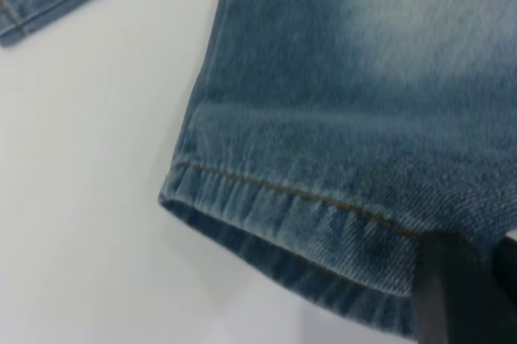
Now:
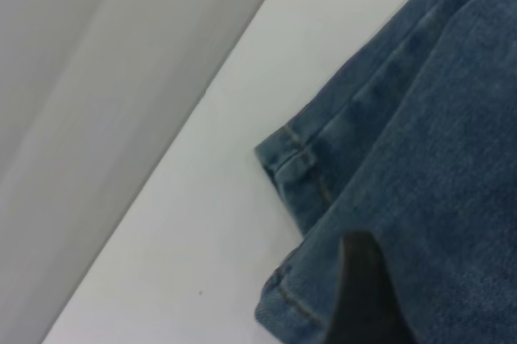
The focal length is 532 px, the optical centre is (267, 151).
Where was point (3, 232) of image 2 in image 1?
out of view
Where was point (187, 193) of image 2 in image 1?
out of view
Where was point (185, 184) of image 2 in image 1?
out of view
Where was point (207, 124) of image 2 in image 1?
out of view
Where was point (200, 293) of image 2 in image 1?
out of view
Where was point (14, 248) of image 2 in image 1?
out of view
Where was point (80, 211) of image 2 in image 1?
out of view
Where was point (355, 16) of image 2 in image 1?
out of view
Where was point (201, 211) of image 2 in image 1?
out of view
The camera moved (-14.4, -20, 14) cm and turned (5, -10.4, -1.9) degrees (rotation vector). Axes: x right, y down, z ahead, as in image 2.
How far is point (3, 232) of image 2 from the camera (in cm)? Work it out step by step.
Same point in image 1: out of view, so can't triangulate
Estimated depth ≈ 31.1 cm
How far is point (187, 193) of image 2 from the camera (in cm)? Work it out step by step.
Same point in image 1: out of view, so can't triangulate
Estimated depth ≈ 27.7 cm
